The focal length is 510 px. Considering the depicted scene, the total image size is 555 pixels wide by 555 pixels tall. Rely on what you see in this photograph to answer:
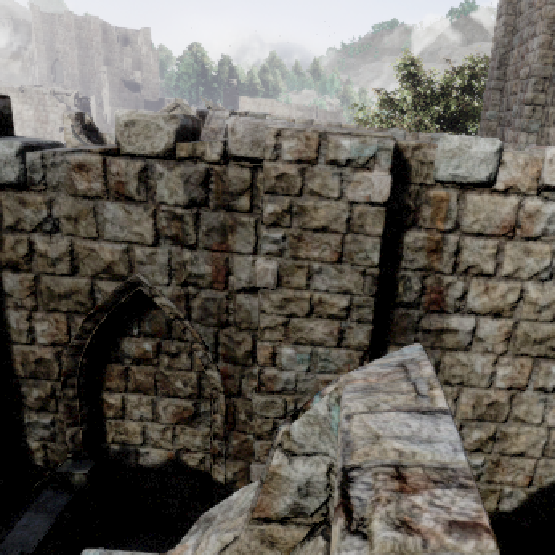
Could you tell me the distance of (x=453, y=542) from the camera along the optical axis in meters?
0.80

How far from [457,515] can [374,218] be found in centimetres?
465

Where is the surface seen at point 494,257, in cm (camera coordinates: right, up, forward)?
(247, 23, 558)

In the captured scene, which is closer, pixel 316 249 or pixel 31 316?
pixel 316 249

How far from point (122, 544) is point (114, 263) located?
424 centimetres

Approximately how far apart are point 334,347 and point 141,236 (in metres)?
2.53

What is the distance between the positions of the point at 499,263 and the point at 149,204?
157 inches

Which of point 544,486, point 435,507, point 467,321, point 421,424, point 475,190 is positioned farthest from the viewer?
point 544,486

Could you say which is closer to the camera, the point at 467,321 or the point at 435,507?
the point at 435,507

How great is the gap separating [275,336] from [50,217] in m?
2.87

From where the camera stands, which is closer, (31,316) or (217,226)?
(217,226)

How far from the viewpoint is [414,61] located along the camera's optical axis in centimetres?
2615

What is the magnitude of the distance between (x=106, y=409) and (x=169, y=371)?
1.11 m

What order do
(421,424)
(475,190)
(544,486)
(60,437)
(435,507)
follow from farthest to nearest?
1. (60,437)
2. (544,486)
3. (475,190)
4. (421,424)
5. (435,507)

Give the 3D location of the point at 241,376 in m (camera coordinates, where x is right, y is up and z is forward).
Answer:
(-0.43, -1.25, 6.50)

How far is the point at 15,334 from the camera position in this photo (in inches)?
268

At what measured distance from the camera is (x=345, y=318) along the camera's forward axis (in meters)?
5.69

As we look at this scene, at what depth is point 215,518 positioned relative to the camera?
2.32 metres

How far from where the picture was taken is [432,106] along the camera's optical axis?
2644 cm

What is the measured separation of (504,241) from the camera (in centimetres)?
551

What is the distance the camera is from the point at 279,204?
5462mm

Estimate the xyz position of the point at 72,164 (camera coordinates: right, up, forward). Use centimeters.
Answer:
(-218, 121, 607)

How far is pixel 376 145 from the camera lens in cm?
513
